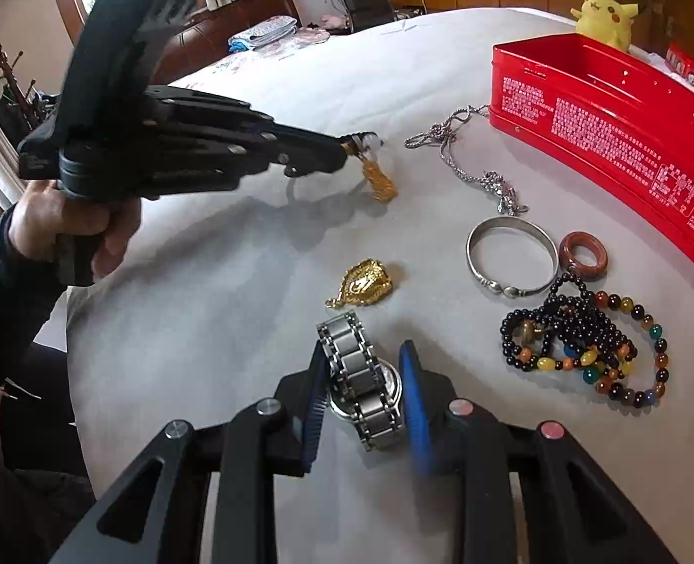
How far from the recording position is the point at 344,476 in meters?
0.10

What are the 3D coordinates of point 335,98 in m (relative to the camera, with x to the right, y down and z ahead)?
(-0.014, -0.184, 0.270)

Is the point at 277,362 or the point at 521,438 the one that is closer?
the point at 521,438

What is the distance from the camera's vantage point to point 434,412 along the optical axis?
0.243 feet

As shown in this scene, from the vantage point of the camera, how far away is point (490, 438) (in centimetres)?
5.9

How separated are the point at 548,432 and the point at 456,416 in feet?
0.08

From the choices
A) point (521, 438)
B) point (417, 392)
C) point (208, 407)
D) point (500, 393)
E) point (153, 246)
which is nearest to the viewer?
point (521, 438)

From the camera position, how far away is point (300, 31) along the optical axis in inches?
68.10

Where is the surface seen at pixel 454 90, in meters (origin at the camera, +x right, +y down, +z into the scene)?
(0.101, -0.183, 0.239)

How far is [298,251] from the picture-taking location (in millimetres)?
166

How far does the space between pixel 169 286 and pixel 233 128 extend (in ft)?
0.35

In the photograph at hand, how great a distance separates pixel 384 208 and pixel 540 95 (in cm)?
13.6

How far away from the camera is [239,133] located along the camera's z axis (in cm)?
12.5

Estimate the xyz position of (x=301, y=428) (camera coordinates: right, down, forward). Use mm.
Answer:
(-12, 38, 72)

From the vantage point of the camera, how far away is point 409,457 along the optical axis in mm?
100

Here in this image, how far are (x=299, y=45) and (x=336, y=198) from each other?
2.12m

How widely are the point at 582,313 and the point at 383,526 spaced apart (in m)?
0.12

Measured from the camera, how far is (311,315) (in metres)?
0.14

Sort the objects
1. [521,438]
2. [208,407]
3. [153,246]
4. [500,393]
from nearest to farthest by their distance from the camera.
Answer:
1. [521,438]
2. [500,393]
3. [208,407]
4. [153,246]

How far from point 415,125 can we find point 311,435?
0.22 m

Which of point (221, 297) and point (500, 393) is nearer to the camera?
point (500, 393)

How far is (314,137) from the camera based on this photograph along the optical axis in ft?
0.51

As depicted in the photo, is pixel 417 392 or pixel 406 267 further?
pixel 406 267
